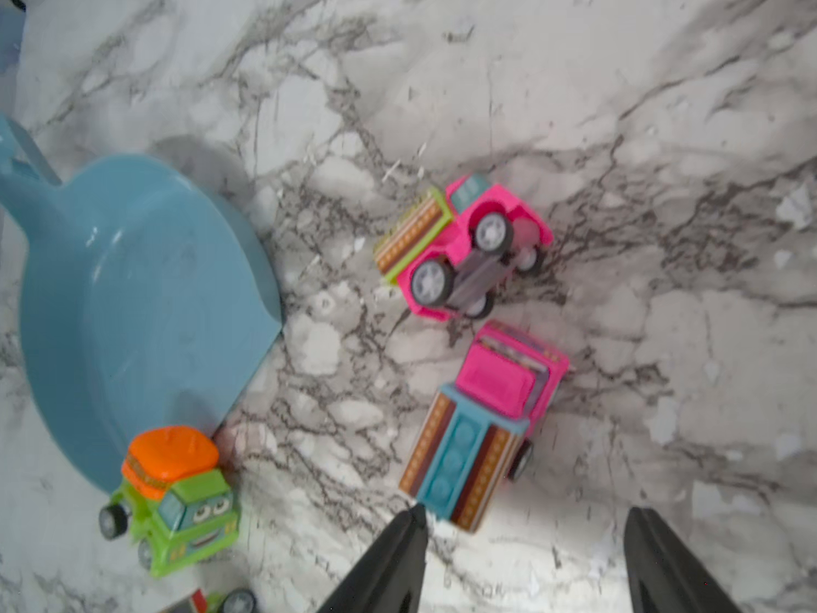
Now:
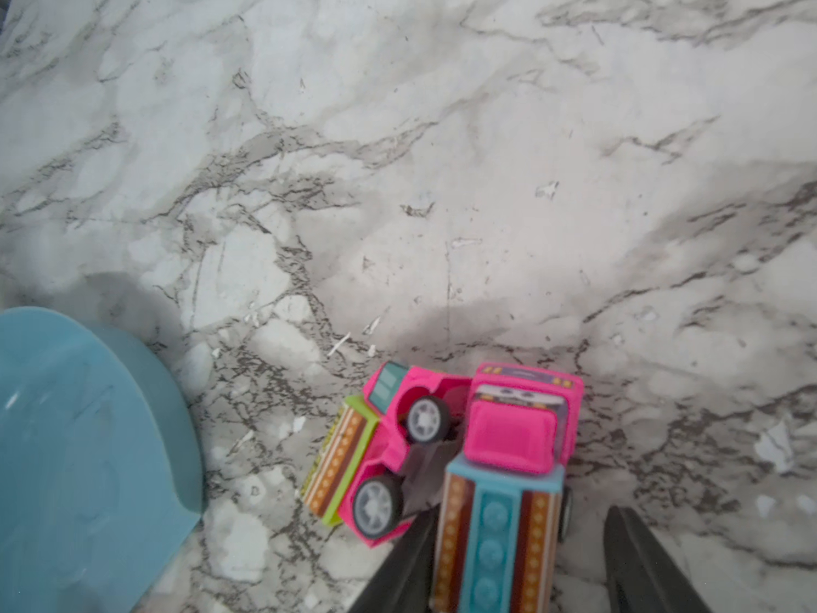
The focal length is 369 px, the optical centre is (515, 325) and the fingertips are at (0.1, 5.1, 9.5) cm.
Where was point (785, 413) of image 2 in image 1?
[808, 176]
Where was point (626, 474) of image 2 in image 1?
[655, 248]
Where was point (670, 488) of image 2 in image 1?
[695, 254]
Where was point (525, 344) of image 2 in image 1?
[564, 147]
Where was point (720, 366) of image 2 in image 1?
[749, 142]
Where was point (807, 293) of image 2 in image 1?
out of view
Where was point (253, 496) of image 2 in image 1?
[324, 308]
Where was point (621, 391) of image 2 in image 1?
[653, 177]
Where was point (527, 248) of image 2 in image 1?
[565, 57]
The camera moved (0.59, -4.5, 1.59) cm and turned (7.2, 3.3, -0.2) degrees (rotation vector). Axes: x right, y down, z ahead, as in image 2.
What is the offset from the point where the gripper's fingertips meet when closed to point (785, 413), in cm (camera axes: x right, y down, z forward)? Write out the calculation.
In image 1: (808, 176)
Lens distortion: small, but non-square pixels can throw off triangulation
Estimated depth ~ 9.3 cm
Right of the camera = (x - centre x) * depth / focal length = (785 - 515) * 9.3 / 369 = 6.8 cm
Down from the camera = (y - centre y) * depth / focal length = (413 - 325) * 9.3 / 369 = 2.2 cm
Offset = (right, down, depth) - fingertips = (6.8, 2.2, 9.3) - (0.1, 5.1, 9.5) = (6.7, -2.9, -0.2) cm
Would the fingertips close on that exact spot? no
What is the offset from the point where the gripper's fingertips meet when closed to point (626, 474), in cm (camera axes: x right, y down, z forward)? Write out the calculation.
In image 1: (655, 248)
Lens distortion: small, but non-square pixels can throw off triangulation
Estimated depth ~ 10.0 cm
Right of the camera ~ 3.0 cm
Down from the camera ~ 3.8 cm
Offset = (right, down, depth) - fingertips = (3.0, 3.8, 10.0) - (0.1, 5.1, 9.5) = (2.9, -1.3, 0.5) cm
Would the fingertips close on that exact spot? maybe
